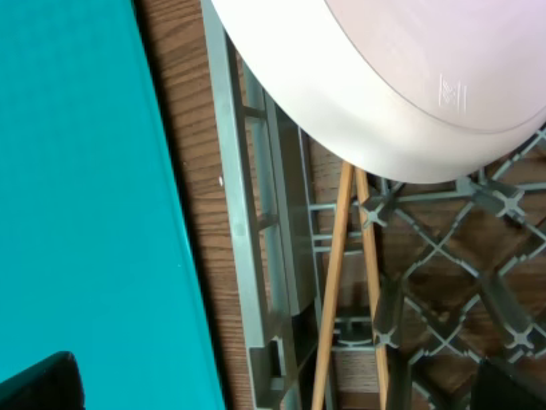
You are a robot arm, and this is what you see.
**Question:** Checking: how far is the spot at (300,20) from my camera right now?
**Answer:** 0.114 m

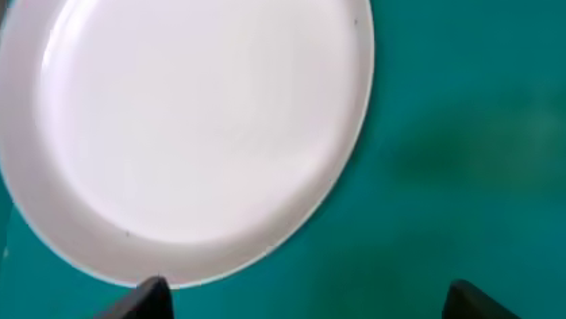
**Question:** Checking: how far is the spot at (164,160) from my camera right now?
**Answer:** 0.213 m

